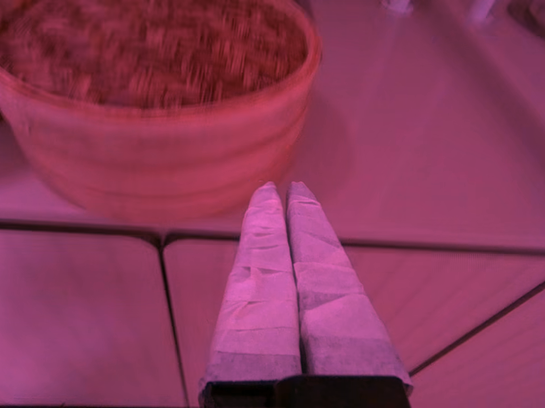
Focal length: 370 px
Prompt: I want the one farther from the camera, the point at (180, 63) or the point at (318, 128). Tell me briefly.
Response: I'd go with the point at (318, 128).

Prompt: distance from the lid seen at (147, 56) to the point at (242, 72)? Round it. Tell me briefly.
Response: About 7cm apart.

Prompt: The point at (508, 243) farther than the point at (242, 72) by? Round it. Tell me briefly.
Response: By about 9cm.

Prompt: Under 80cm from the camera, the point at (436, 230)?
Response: yes

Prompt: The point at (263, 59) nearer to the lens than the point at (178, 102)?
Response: no

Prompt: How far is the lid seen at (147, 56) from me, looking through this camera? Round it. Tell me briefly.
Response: It's roughly 27cm from the lens.

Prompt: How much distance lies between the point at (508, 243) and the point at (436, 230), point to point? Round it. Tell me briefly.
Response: Around 8cm.

